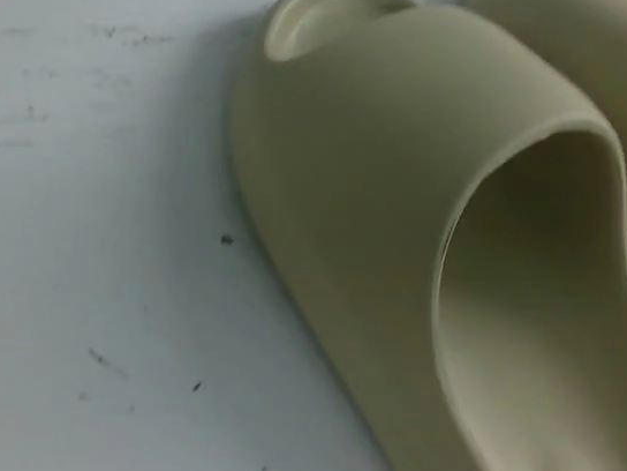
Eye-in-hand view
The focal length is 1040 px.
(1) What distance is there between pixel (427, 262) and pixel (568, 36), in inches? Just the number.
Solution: 5.0
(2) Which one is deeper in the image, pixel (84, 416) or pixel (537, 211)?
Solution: pixel (537, 211)
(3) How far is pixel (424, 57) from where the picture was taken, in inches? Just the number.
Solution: 13.2
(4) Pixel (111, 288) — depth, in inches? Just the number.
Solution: 12.9
